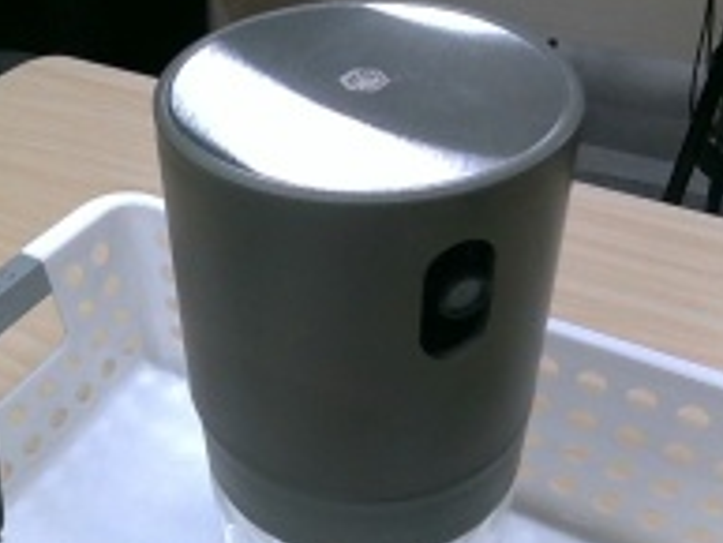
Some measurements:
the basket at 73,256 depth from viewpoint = 276 mm.
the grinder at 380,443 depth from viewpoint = 111 mm.
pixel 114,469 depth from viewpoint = 285 mm.
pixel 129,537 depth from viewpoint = 264 mm.
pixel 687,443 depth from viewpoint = 235 mm.
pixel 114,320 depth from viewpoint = 303 mm.
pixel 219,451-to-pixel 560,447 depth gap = 130 mm.
